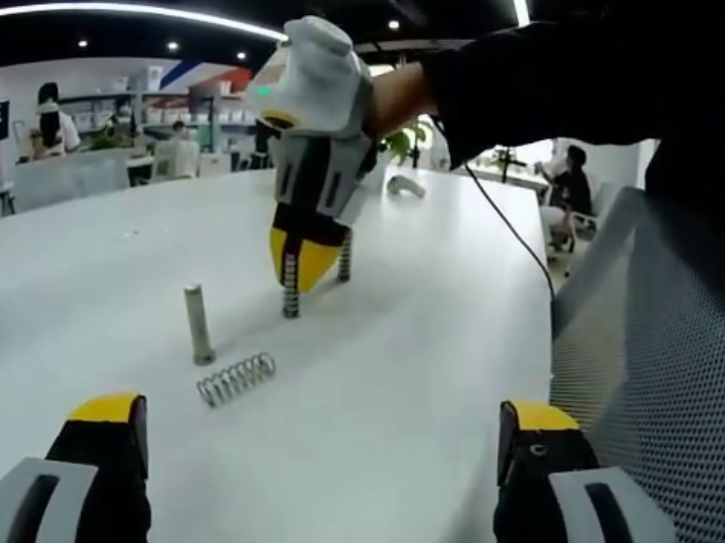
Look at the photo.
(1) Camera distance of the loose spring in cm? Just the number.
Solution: 19.1
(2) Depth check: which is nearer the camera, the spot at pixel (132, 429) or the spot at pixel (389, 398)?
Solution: spot at pixel (132, 429)
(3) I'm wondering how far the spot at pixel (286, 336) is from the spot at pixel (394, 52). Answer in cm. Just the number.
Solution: 525.4
